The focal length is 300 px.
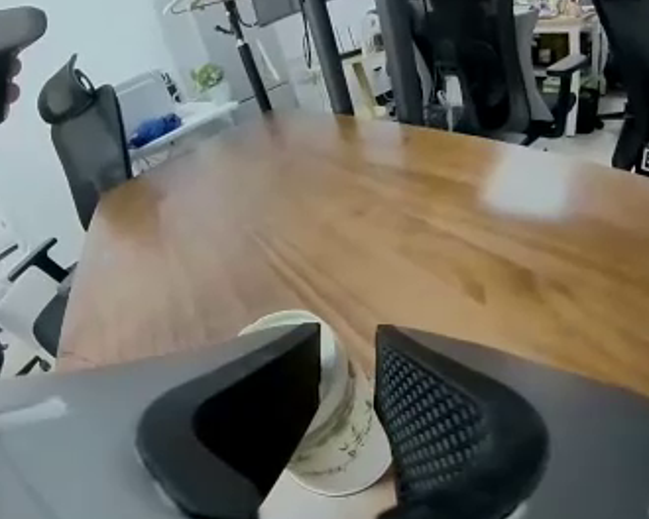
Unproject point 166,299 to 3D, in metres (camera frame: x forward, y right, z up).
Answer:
(0.297, -0.162, -0.046)

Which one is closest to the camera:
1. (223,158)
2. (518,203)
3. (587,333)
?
(587,333)

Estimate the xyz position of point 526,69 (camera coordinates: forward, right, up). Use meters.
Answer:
(0.666, 0.627, 0.563)

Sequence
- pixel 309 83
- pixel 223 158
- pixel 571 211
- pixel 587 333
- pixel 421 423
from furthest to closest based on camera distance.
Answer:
pixel 309 83 → pixel 223 158 → pixel 571 211 → pixel 587 333 → pixel 421 423

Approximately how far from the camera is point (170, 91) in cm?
170.6

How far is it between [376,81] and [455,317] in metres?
3.034

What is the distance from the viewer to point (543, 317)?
165 mm

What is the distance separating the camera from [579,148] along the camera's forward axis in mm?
1329

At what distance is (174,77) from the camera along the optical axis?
5.521 feet

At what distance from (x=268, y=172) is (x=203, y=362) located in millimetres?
425

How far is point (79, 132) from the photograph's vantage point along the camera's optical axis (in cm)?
82.3

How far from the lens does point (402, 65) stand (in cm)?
41.3

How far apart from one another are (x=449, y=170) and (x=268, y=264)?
0.749ft

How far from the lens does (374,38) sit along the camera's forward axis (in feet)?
4.975

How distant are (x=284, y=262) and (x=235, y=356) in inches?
7.93

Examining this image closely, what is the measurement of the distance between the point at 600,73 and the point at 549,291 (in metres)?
2.838

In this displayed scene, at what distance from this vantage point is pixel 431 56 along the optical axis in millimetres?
899

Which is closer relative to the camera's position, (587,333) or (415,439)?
(415,439)

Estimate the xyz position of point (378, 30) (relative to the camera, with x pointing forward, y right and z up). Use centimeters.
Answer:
(148.5, 32.4, 143.3)

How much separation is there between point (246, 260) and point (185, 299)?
0.072 metres

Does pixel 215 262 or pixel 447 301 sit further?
pixel 215 262

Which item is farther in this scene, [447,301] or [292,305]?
[292,305]

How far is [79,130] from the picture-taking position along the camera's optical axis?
819mm
